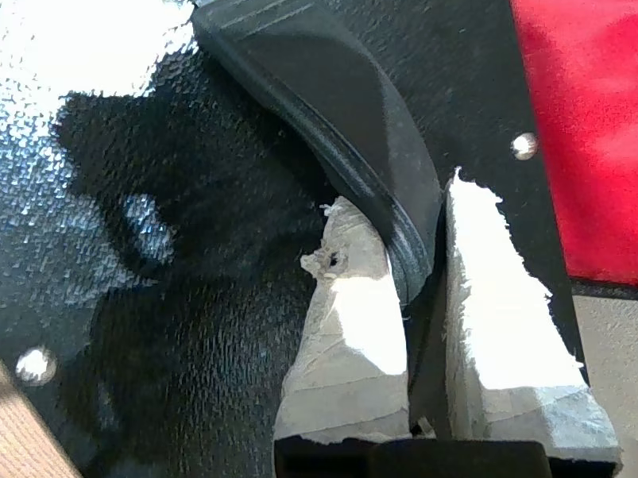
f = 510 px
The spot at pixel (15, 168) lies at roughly 4.4 inches from the camera.
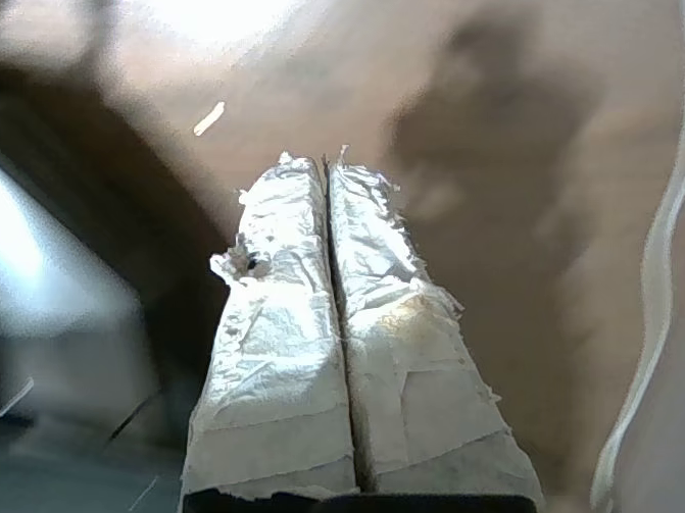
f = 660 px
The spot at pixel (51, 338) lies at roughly 16.7 inches from the camera.
